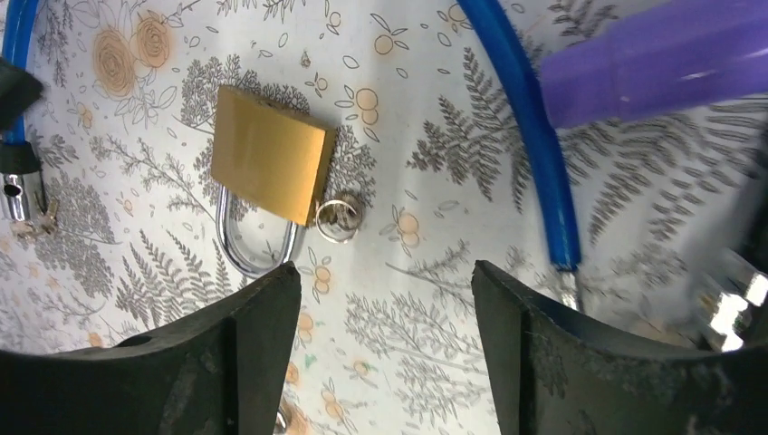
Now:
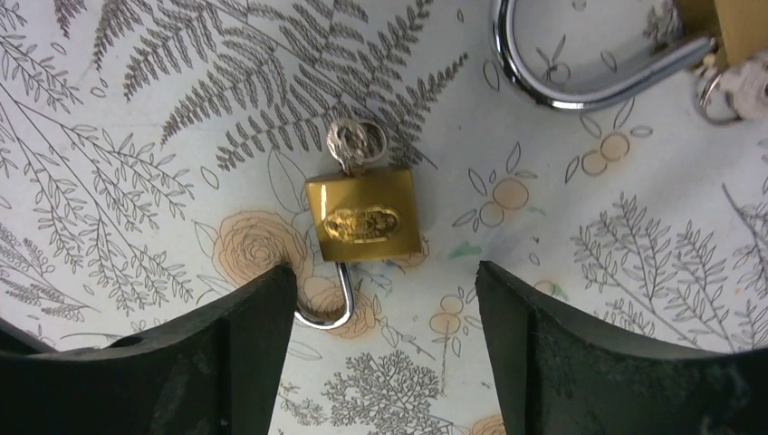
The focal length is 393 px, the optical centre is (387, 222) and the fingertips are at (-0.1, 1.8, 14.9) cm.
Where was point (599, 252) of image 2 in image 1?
[365, 332]
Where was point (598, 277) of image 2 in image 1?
[378, 348]
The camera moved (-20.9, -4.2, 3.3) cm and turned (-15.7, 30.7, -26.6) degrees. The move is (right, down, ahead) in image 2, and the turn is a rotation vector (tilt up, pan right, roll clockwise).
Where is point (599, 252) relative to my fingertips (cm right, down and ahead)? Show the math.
In image 1: (365, 332)
Lens distortion: small
Corrected for the turn = (365, 332) rotated by (15.7, -30.7, 26.6) degrees = (102, 153)
Parallax in x = 102 - 599 = -497 px
Pixels from centre = 102 - 387 = -285 px
Depth = (focal length * move right - pixels from centre * move ahead) / parallax = (393 * (-20.9) - (-285) * 3.3) / (-497) = (-8213.7 - (-940.5)) / (-497) = -7273.2 / (-497) = 14.6 cm
Right of the camera = (x - centre x) * depth / focal length = (599 - 387) * 14.6 / 393 = 7.9 cm
Down from the camera = (y - centre y) * depth / focal length = (252 - 222) * 14.6 / 393 = 1.1 cm
Offset = (right, down, depth) - fingertips = (7.9, 1.1, 14.6) - (-0.1, 1.8, 14.9) = (8.0, -0.7, -0.3) cm
If I closed now, would that point be between the fingertips? no
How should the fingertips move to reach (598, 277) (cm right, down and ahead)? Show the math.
In image 1: (378, 348)
Lens distortion: small
Corrected for the turn = (378, 348) rotated by (15.7, -30.7, 26.6) degrees = (112, 177)
Parallax in x = 112 - 598 = -486 px
Pixels from centre = 112 - 387 = -275 px
Depth = (focal length * move right - pixels from centre * move ahead) / parallax = (393 * (-20.9) - (-275) * 3.3) / (-486) = (-8213.7 - (-907.5)) / (-486) = -7306.2 / (-486) = 15.0 cm
Right of the camera = (x - centre x) * depth / focal length = (598 - 387) * 15.0 / 393 = 8.1 cm
Down from the camera = (y - centre y) * depth / focal length = (277 - 222) * 15.0 / 393 = 2.1 cm
Offset = (right, down, depth) - fingertips = (8.1, 2.1, 15.0) - (-0.1, 1.8, 14.9) = (8.2, 0.3, 0.1) cm
If I closed now, would that point be between the fingertips? no
